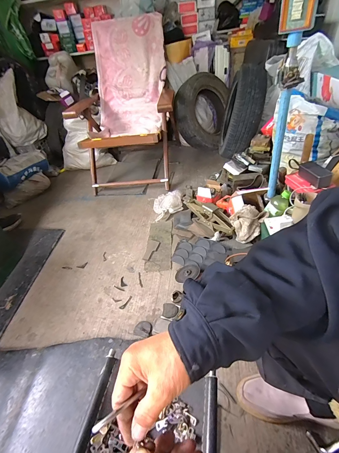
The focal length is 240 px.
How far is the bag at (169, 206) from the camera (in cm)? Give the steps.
Edge pixels: (153, 209), (182, 201)
Actual span ≈ 16.1 cm
Span in the image = √((182 − 153)² + (209 − 201)²) = 30 px
Distance from the camera = focal length × actual span / span in the image = 240 × 16.1 / 30 = 128.8 cm
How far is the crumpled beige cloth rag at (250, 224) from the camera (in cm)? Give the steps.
Edge pixels: (247, 204), (247, 243)
Actual span ≈ 14.8 cm
Span in the image = 243 − 204 = 39 px
Distance from the camera = focal length × actual span / span in the image = 240 × 14.8 / 39 = 91.1 cm
